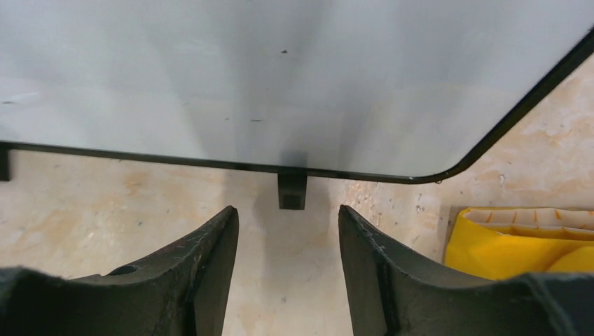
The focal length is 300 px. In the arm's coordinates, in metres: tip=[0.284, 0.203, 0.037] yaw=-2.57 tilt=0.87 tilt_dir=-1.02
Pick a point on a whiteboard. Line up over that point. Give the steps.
Whiteboard: pixel (345, 85)
Where the gripper would land: (289, 211)
Error right in the image ≈ 0.016 m
Error up in the image ≈ 0.045 m
Image right, in the arm's axes = (cos(yaw), sin(yaw)) = (cos(-2.57), sin(-2.57)) = (-0.841, -0.541)
Image up, in the arm's axes = (-sin(yaw), cos(yaw)) = (0.541, -0.841)
Move = error right · image right + error up · image up = 0.016 · (-0.841, -0.541) + 0.045 · (0.541, -0.841) = (0.011, -0.047) m
Target = tip + move = (0.284, 0.203) + (0.011, -0.047) = (0.295, 0.156) m
Distance to move = √(0.011² + (-0.047)²) = 0.048 m
Lined up to begin with (within 0.02 m)? 0.048 ≥ 0.02, so no
